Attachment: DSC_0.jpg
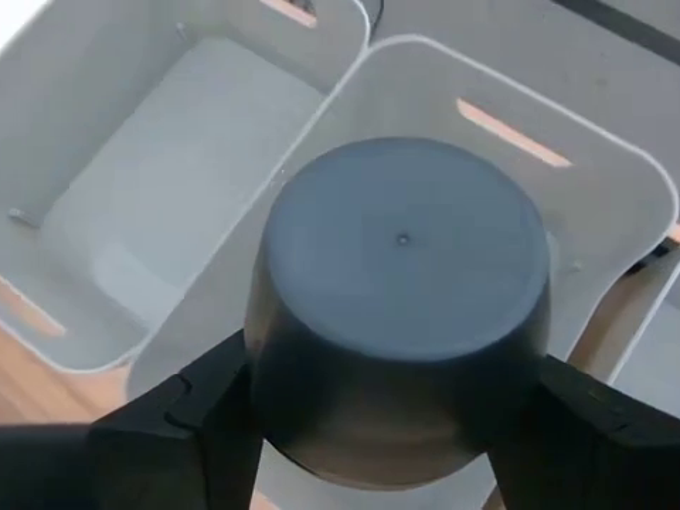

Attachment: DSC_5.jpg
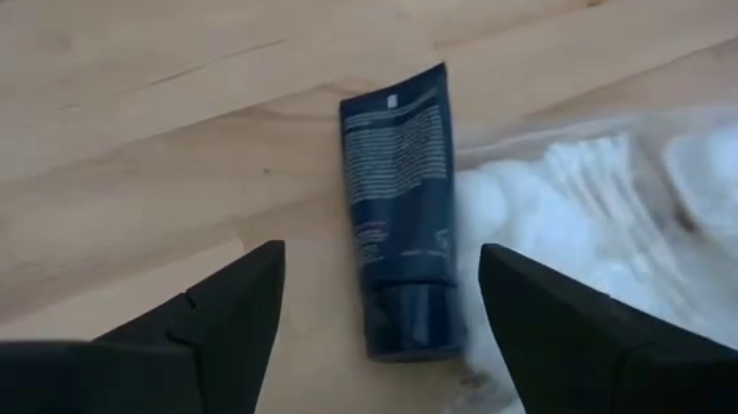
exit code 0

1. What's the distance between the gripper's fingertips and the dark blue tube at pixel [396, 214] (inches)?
0.8
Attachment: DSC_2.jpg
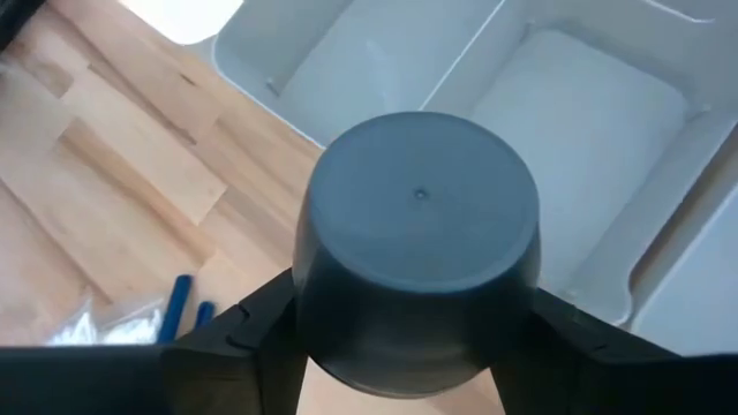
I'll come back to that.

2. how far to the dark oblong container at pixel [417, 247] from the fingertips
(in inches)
1.8
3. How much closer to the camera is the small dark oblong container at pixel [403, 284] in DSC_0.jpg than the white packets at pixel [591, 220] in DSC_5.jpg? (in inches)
2.5
